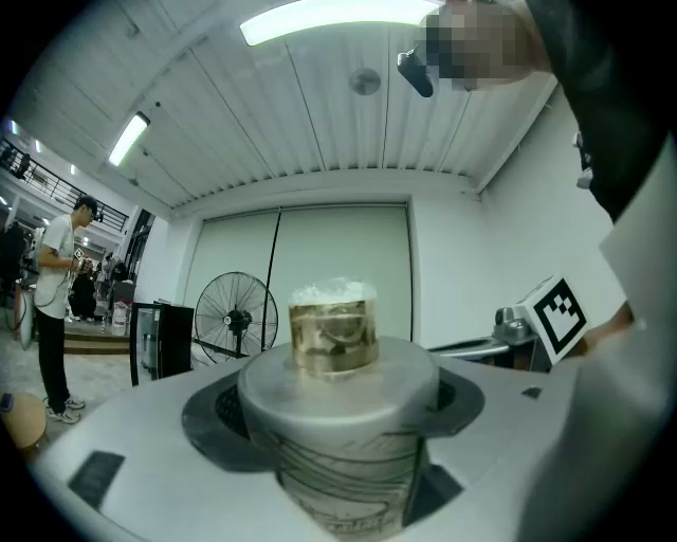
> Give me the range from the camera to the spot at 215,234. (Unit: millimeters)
~2448 millimeters.
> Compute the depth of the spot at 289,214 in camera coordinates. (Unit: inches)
~88 inches.
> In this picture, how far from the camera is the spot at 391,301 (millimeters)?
~1721 millimeters.
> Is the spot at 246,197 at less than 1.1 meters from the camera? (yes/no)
No.
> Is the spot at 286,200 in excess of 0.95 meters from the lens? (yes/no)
Yes.
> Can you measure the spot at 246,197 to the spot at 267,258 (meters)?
~1.04 meters.
